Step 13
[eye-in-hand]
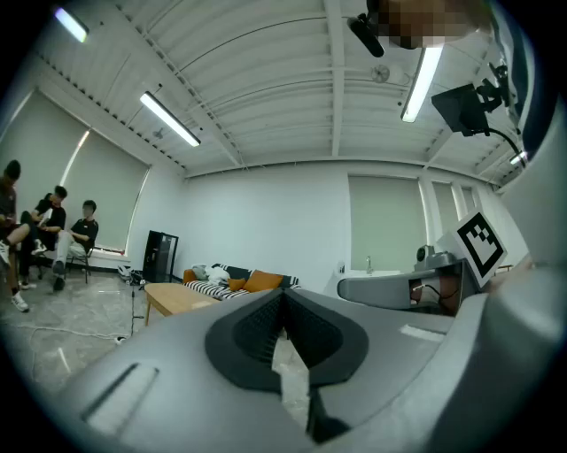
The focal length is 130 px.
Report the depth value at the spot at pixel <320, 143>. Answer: 6.8 ft.
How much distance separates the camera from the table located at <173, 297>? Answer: 2.9 ft.
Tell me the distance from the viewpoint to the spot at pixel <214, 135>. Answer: 6.0 ft.
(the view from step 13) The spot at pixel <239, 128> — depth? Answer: 6.3 ft.
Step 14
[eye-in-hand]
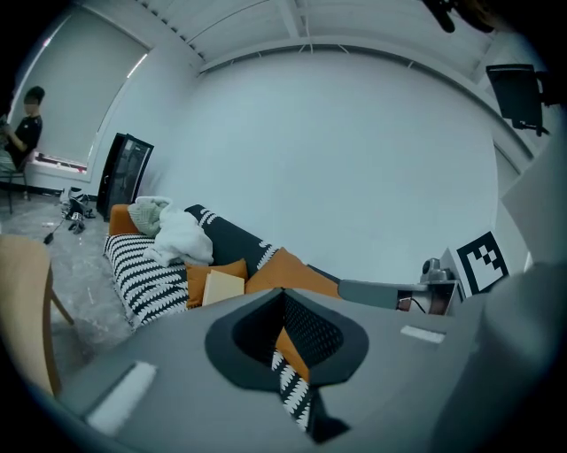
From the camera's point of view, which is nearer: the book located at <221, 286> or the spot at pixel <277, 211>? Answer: The book located at <221, 286>.
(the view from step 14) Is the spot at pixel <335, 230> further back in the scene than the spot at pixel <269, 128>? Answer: No.
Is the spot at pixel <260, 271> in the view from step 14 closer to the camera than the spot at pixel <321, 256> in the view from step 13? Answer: Yes.
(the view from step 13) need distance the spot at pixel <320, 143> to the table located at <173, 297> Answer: 9.4 ft.
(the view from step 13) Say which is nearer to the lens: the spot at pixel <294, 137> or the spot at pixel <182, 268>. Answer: The spot at pixel <294, 137>.
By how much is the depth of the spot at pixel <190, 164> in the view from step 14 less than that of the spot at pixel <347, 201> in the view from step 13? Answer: 2.8 ft.
